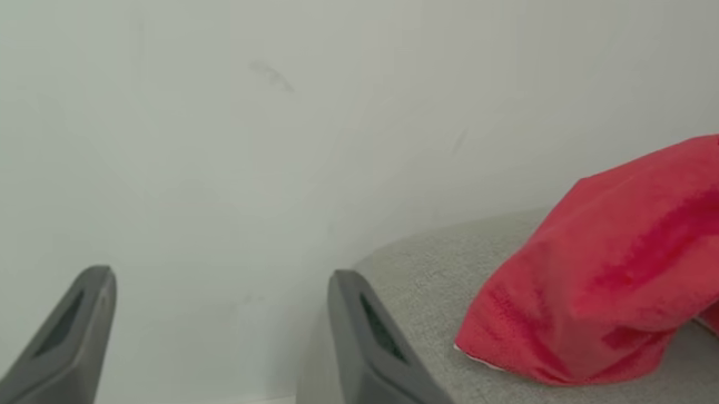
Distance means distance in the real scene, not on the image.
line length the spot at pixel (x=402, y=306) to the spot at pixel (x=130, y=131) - 0.273 m.
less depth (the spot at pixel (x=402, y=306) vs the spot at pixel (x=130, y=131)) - The spot at pixel (x=402, y=306).
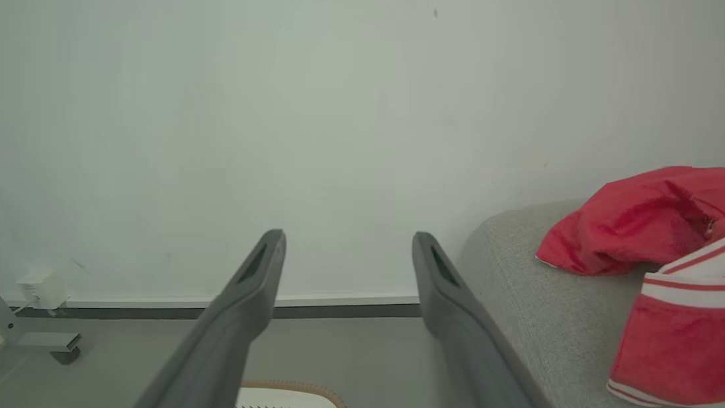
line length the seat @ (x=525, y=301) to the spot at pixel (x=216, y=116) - 0.555 m.
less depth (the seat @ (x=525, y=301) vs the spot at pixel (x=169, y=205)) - The seat @ (x=525, y=301).
